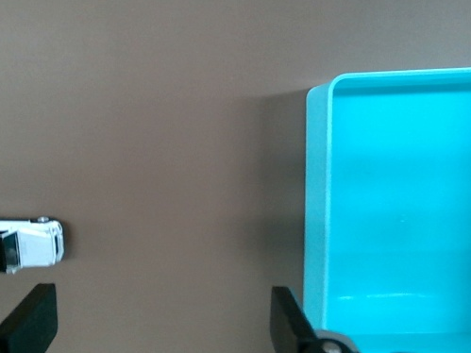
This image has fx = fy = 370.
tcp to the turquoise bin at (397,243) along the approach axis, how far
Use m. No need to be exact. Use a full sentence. Looking down the gripper's axis, the fingertips are behind the turquoise bin at (397,243) by 0.25 metres.
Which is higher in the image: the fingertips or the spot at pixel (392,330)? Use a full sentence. In the image, the fingertips appear higher than the spot at pixel (392,330).
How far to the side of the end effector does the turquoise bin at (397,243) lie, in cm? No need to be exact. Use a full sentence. The left/right displacement of the turquoise bin at (397,243) relative to the tool tip is 26 centimetres to the right.
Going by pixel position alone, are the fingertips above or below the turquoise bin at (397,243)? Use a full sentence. In the photo, the fingertips are below the turquoise bin at (397,243).
